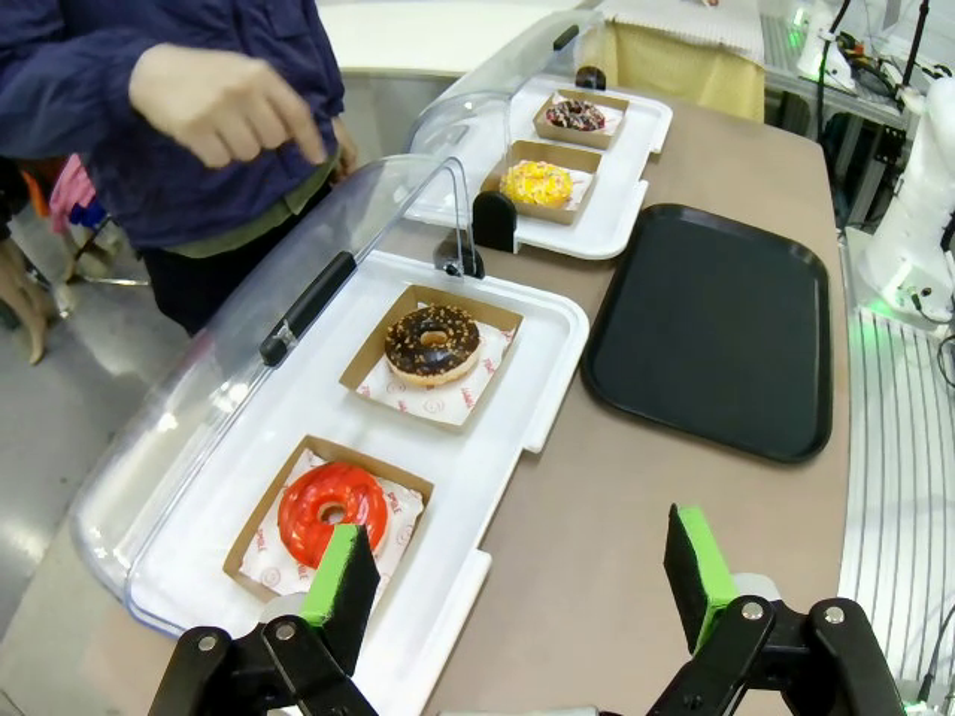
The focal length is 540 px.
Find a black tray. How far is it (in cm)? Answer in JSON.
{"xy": [711, 343], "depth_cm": 53.5}
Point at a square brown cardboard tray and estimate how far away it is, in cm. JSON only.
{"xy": [330, 451], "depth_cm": 45.4}
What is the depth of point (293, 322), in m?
0.313
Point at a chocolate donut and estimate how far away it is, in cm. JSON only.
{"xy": [433, 343], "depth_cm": 52.0}
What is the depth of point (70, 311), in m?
2.021
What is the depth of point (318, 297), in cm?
32.9
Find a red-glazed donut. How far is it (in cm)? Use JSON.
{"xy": [333, 491], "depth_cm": 41.8}
